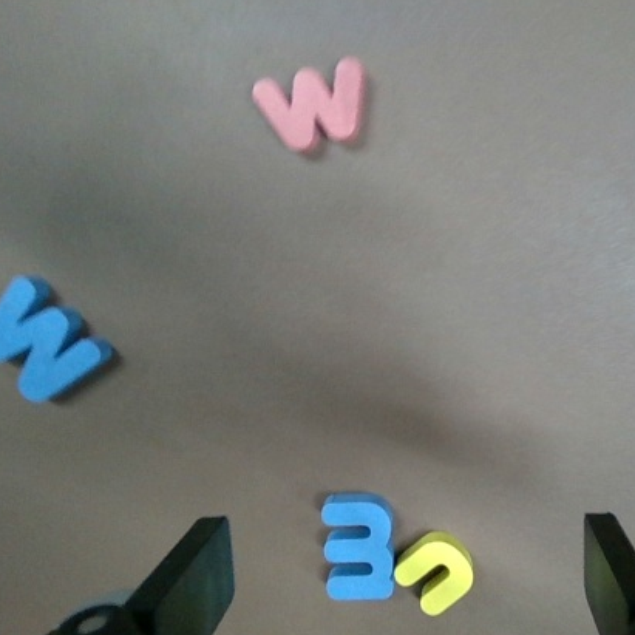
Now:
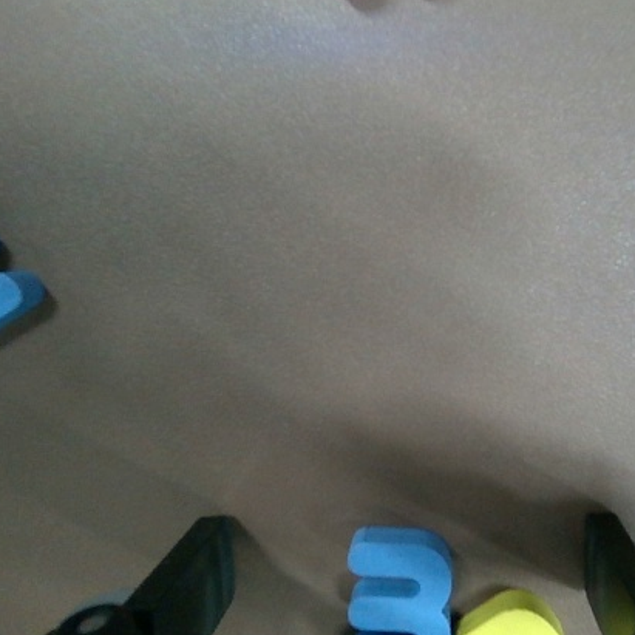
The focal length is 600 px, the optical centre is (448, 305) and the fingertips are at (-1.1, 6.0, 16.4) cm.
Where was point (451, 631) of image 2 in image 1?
[393, 559]
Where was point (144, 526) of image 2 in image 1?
[185, 503]
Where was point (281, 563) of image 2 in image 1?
[279, 520]
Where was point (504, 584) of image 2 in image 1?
[429, 528]
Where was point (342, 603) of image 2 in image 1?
[319, 546]
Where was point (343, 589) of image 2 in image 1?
[320, 537]
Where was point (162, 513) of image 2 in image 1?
[197, 494]
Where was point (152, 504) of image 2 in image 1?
[190, 488]
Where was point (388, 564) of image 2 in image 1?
[349, 517]
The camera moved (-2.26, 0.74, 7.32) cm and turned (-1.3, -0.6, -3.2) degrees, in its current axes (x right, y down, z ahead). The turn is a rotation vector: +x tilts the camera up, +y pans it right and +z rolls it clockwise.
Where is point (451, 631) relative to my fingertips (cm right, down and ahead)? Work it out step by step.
In image 1: (393, 559)
Lens distortion: small
Without the rotation = (393, 559) rotated by (1.3, 0.6, 3.2) degrees = (386, 540)
Disparity in y = 540 - 631 = -91 px
Pixels from centre = 540 - 305 = 235 px
Depth = (focal length * move down - pixels from centre * move ahead) / disparity = (600 * 0.74 - 235 * 7.32) / (-91) = (444 - 1720.2) / (-91) = -1276.2 / (-91) = 14.0 cm
Right of the camera = (x - centre x) * depth / focal length = (451 - 448) * 14.0 / 600 = 0.1 cm
Down from the camera = (y - centre y) * depth / focal length = (631 - 305) * 14.0 / 600 = 7.6 cm
Offset = (right, down, depth) - fingertips = (0.1, 7.6, 14.0) - (-1.1, 6.0, 16.4) = (1.2, 1.6, -2.4) cm
Between the fingers? maybe
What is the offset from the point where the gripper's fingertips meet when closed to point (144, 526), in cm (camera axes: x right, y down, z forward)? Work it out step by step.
In image 1: (185, 503)
Lens distortion: small
Without the rotation = (185, 503) rotated by (1.3, 0.6, 3.2) degrees = (184, 473)
Disparity in y = 473 - 526 = -53 px
Pixels from centre = 473 - 305 = 168 px
Depth = (focal length * move down - pixels from centre * move ahead) / disparity = (600 * 0.74 - 168 * 7.32) / (-53) = (444 - 1229.76) / (-53) = -785.76 / (-53) = 14.8 cm
Right of the camera = (x - centre x) * depth / focal length = (144 - 448) * 14.8 / 600 = -7.5 cm
Down from the camera = (y - centre y) * depth / focal length = (526 - 305) * 14.8 / 600 = 5.5 cm
Offset = (right, down, depth) - fingertips = (-7.5, 5.5, 14.8) - (-1.1, 6.0, 16.4) = (-6.4, -0.5, -1.6) cm
Between the fingers? no
